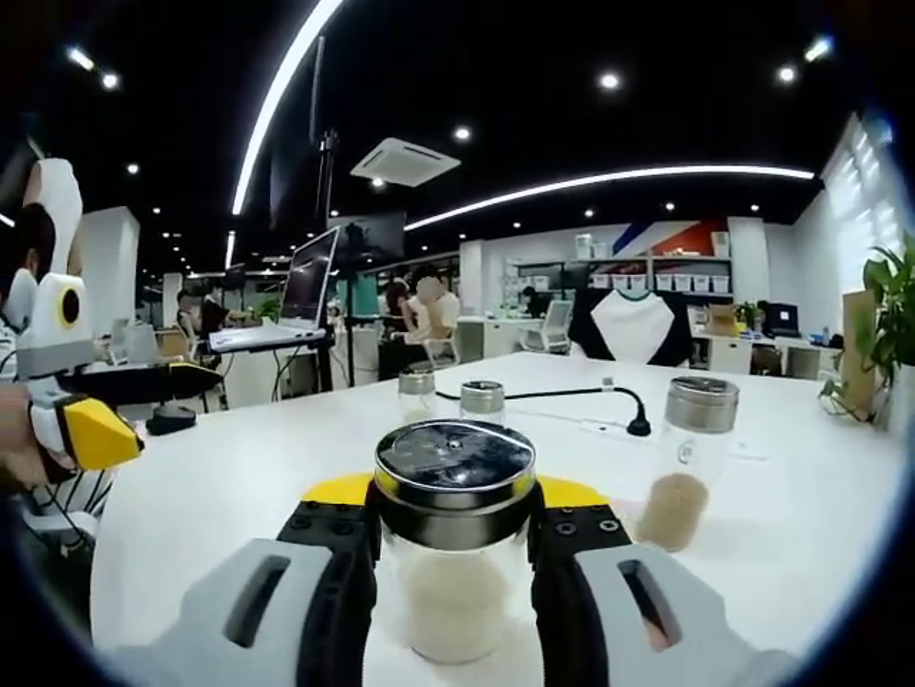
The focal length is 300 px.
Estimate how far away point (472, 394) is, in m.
0.29
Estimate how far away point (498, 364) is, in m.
0.91
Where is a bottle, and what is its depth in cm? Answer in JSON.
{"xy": [481, 397], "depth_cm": 28.4}
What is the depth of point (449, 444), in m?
0.10
